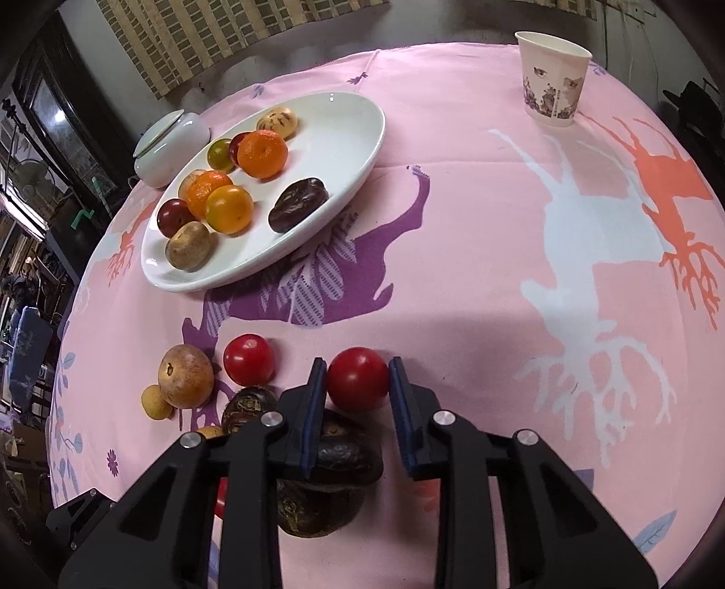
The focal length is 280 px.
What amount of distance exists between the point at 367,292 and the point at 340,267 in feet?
0.084

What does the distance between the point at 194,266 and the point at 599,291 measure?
0.276 metres

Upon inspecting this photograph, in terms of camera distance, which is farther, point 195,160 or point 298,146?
point 195,160

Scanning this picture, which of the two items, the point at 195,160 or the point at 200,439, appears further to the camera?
the point at 195,160

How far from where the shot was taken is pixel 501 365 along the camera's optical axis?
0.383 ft

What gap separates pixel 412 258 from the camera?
0.513 ft

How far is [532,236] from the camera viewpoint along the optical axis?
13.9 cm

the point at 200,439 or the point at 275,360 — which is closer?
the point at 200,439

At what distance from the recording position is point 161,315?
0.201m

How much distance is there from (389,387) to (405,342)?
1.07 inches

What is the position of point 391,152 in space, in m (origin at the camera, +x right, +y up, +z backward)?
(0.027, 0.118, -0.206)

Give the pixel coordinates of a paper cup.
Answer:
(553, 77)

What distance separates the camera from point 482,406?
0.366 feet

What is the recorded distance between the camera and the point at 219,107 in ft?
1.371

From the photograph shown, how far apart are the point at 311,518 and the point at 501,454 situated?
83 mm

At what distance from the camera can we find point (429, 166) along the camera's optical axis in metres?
0.187

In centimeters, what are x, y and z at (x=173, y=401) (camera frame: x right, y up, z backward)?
(-11.1, -6.3, -13.1)

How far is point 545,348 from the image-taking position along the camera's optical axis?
0.368 ft
